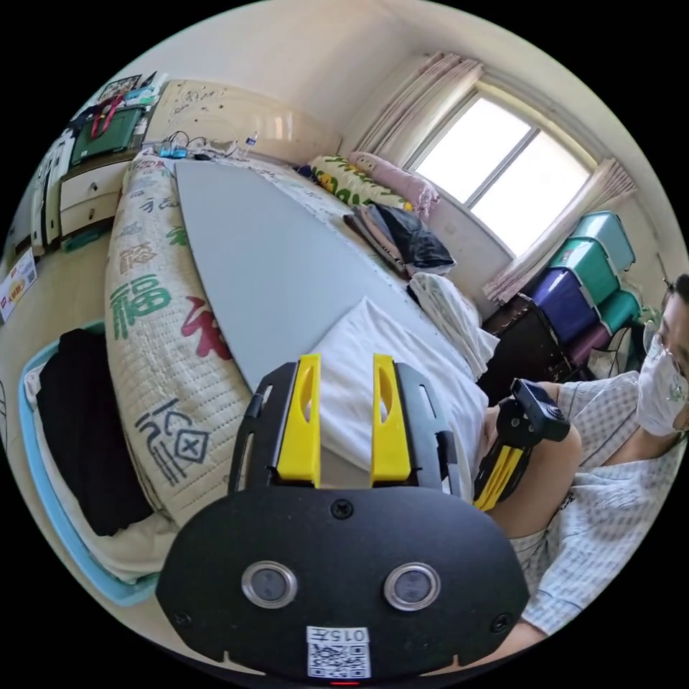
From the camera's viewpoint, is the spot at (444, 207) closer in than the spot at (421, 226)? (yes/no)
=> No.
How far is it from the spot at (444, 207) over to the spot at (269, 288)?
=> 207.2 centimeters.
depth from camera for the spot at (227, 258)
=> 29.2 centimeters.
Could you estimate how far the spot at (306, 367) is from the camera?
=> 10.6 centimeters.
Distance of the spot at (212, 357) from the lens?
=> 19.7 centimeters.
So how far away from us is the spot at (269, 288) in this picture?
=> 30.0 centimeters.
